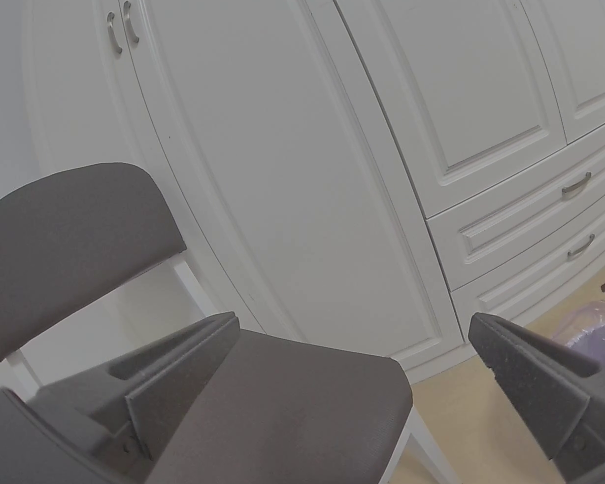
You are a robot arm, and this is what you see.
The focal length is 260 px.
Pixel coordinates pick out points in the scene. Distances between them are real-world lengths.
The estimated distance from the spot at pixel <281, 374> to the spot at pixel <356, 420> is 12.1 centimeters.
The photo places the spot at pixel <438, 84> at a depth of 35.0 centimeters.
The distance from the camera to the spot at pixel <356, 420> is 19.6 centimeters.
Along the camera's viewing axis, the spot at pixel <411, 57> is 33.9 centimeters out.
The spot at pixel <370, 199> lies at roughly 43.9 centimeters from the camera.
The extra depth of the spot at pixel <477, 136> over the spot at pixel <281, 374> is 7.8 centimeters.
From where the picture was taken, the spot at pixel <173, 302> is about 56.4 centimeters away.
